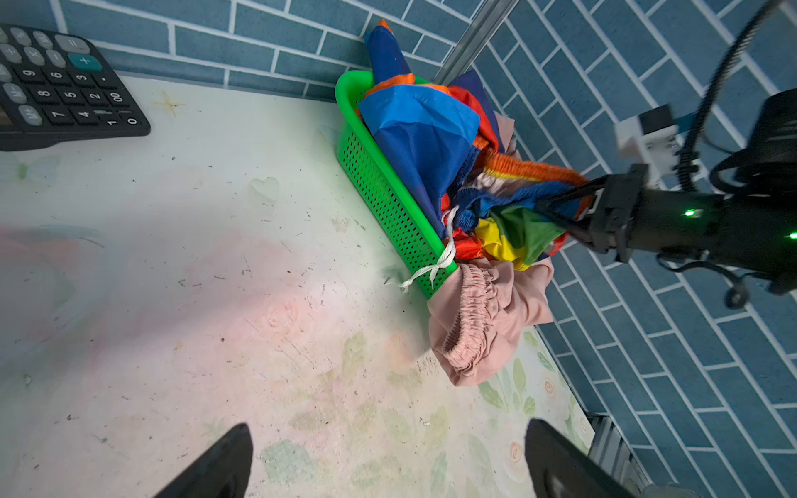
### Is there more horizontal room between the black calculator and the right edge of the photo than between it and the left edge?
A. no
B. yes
B

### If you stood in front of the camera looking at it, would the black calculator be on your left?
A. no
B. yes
A

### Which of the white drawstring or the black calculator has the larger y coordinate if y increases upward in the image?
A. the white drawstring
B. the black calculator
B

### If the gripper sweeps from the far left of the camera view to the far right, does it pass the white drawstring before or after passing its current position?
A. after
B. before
A

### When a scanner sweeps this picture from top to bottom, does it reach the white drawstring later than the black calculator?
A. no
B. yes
B

